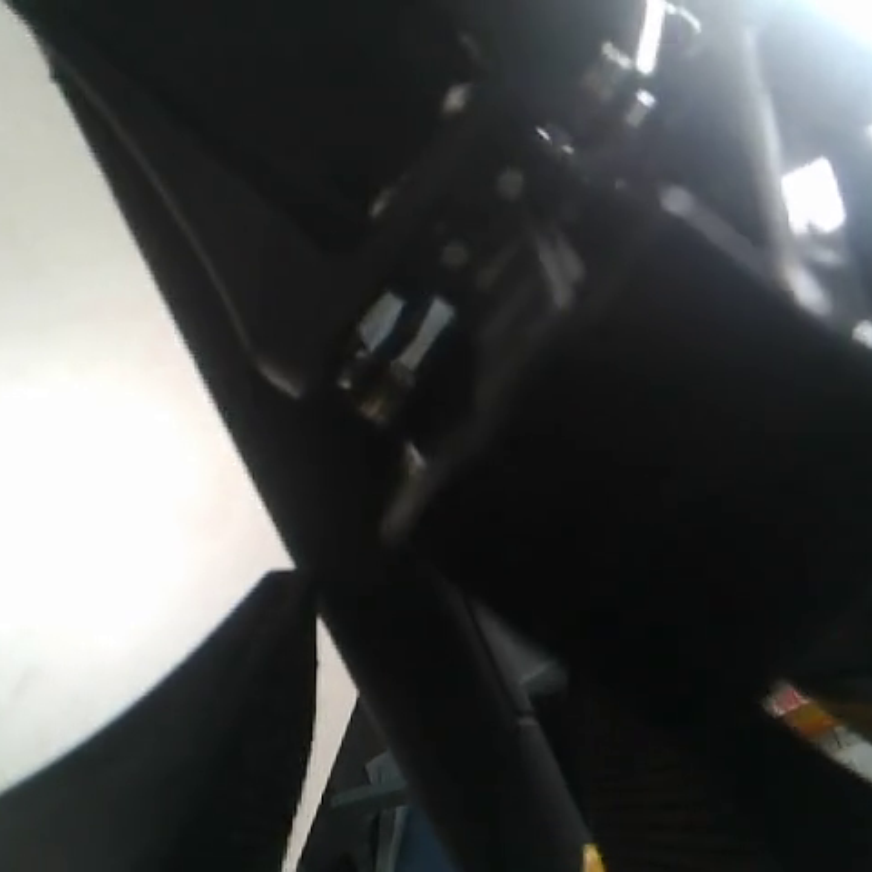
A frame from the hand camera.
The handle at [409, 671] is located 1.5 cm from the end effector's fingertips.
